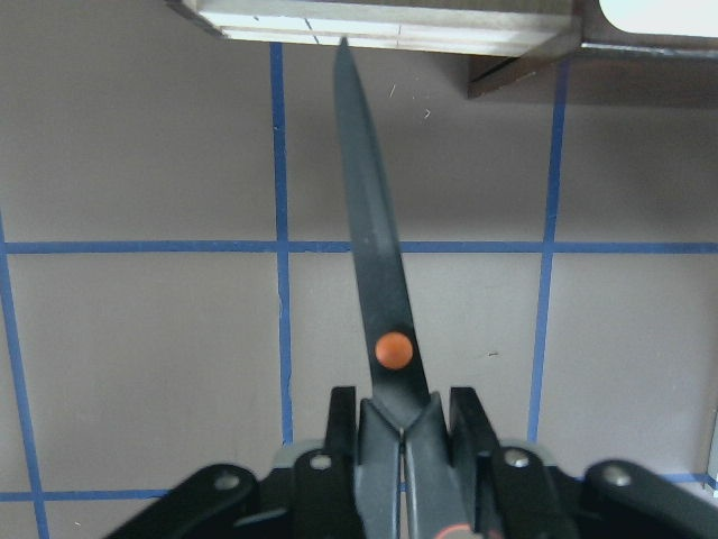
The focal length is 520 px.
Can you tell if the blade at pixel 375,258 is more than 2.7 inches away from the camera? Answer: Yes
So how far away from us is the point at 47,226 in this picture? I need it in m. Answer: About 0.441 metres
